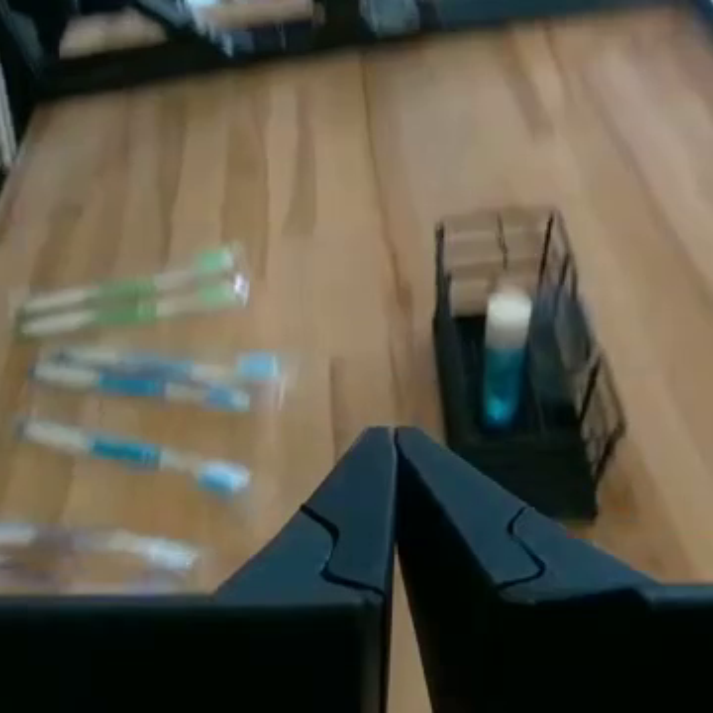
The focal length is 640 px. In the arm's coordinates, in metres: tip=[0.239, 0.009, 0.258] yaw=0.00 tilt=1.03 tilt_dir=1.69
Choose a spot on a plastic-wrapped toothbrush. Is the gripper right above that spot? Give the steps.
Plastic-wrapped toothbrush: pixel (222, 476)
Spot straight below the gripper: (465, 711)
Error right in the image ≈ -0.140 m
Error up in the image ≈ 0.138 m
Image right, in the arm's axes = (cos(yaw), sin(yaw)) = (cos(0.00), sin(0.00)) = (1.000, 0.000)
Image up, in the arm's axes = (-sin(yaw), cos(yaw)) = (0.000, 1.000)
Move = error right × image right + error up × image up = -0.140 × (1.000, 0.000) + 0.138 × (0.000, 1.000) = (-0.140, 0.138) m
Target = tip + move = (0.239, 0.009) + (-0.140, 0.138) = (0.099, 0.147) m
Length of the move = √((-0.140)² + 0.138²) = 0.197 m
Lined up (within 0.02 m)? 0.197 ≥ 0.02, so no
